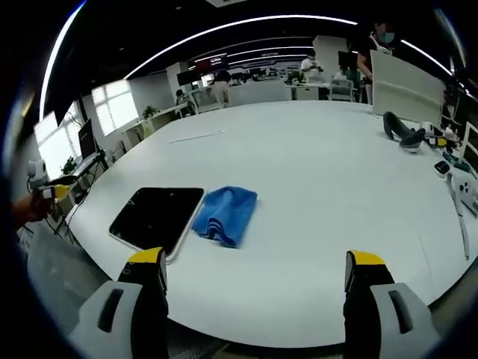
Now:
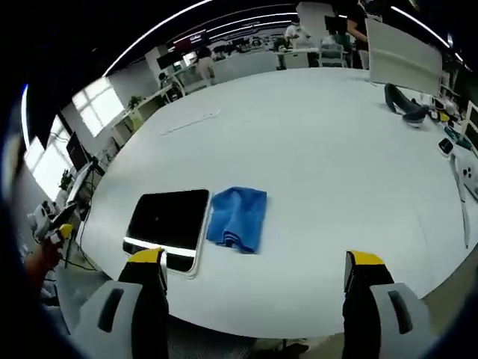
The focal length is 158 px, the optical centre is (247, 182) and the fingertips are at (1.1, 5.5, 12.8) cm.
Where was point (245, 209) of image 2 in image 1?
[234, 206]
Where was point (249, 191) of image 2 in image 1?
[240, 190]
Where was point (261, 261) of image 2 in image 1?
[243, 255]
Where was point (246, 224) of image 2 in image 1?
[233, 218]
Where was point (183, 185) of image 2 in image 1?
[181, 184]
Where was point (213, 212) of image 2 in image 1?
[203, 207]
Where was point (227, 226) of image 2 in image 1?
[213, 214]
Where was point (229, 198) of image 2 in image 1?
[221, 196]
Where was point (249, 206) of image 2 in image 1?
[239, 204]
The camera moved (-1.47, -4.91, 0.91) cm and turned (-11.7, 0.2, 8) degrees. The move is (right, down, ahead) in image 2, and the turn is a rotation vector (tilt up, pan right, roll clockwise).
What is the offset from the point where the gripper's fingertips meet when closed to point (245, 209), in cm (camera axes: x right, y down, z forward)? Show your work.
Match in image 1: (234, 206)
Lens distortion: small
Corrected for the turn = (234, 206) rotated by (11.7, -0.2, -8) degrees = (235, 175)
Disparity in y = 175 - 209 = -34 px
Pixels from centre = 175 - 182 = -7 px
Depth = (focal length · move down - pixels from centre · move ahead) / disparity = (158 · (-4.91) - (-7) · 0.91) / (-34) = (-775.78 - (-6.37)) / (-34) = -769.41 / (-34) = 22.6 cm
Right of the camera = (x - centre x) · depth / focal length = (245 - 247) · 22.6 / 158 = -0.3 cm
Down from the camera = (y - centre y) · depth / focal length = (209 - 182) · 22.6 / 158 = 3.9 cm
Offset = (right, down, depth) - fingertips = (-0.3, 3.9, 22.6) - (1.1, 5.5, 12.8) = (-1.4, -1.6, 9.8) cm
Would closing now pinch that exact spot? no
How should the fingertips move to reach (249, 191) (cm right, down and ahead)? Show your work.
Match in image 1: (240, 190)
Lens distortion: small
Corrected for the turn = (240, 190) rotated by (11.7, -0.2, -8) degrees = (238, 159)
Disparity in y = 159 - 191 = -32 px
Pixels from centre = 159 - 182 = -23 px
Depth = (focal length · move down - pixels from centre · move ahead) / disparity = (158 · (-4.91) - (-23) · 0.91) / (-32) = (-775.78 - (-20.93)) / (-32) = -754.85 / (-32) = 23.6 cm
Right of the camera = (x - centre x) · depth / focal length = (249 - 247) · 23.6 / 158 = 0.3 cm
Down from the camera = (y - centre y) · depth / focal length = (191 - 182) · 23.6 / 158 = 1.3 cm
Offset = (right, down, depth) - fingertips = (0.3, 1.3, 23.6) - (1.1, 5.5, 12.8) = (-0.8, -4.2, 10.8) cm
Would closing now pinch that exact spot? no
